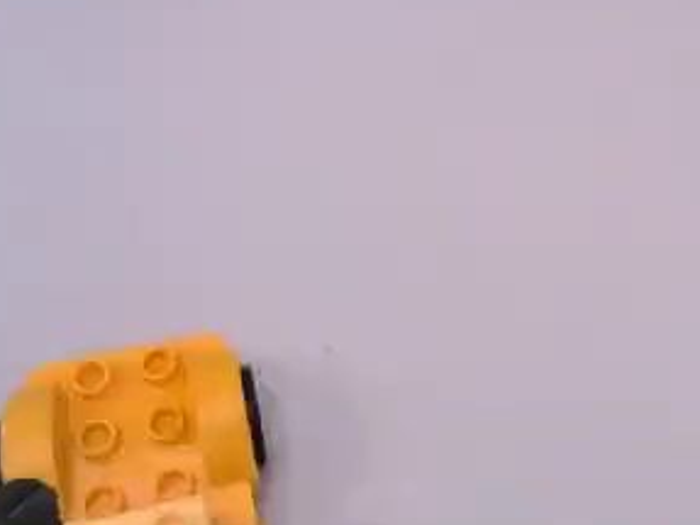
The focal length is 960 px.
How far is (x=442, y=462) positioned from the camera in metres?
0.269

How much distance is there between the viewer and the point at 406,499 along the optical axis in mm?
264

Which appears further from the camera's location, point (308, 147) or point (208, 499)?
point (308, 147)

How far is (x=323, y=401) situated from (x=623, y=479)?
87mm

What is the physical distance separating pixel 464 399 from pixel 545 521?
1.59 inches

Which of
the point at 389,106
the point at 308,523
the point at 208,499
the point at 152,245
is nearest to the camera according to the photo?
the point at 208,499

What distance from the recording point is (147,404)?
0.253m

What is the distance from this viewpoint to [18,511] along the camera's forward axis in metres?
0.096

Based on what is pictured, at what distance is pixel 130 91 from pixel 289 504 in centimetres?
14.7

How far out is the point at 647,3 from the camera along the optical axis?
1.161 feet

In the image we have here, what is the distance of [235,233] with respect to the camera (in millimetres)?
303

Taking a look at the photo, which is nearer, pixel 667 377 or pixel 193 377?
pixel 193 377

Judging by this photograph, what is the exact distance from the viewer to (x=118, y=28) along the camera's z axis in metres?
0.341

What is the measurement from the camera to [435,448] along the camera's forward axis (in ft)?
0.889

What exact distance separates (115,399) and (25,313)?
0.172 ft

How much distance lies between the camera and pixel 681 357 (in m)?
0.284

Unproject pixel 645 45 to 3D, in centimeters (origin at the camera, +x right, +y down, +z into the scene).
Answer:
(11.0, -8.1, 34.3)

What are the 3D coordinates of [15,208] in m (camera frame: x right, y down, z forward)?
(-0.098, -0.017, 0.306)

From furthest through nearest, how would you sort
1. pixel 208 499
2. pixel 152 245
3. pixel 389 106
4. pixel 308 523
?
pixel 389 106 → pixel 152 245 → pixel 308 523 → pixel 208 499

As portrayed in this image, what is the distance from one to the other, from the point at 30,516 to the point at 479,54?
0.271 metres

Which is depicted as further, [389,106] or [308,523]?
[389,106]

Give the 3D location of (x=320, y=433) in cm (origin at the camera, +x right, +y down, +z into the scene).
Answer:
(-0.7, 4.6, 27.3)

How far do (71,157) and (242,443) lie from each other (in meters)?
0.120
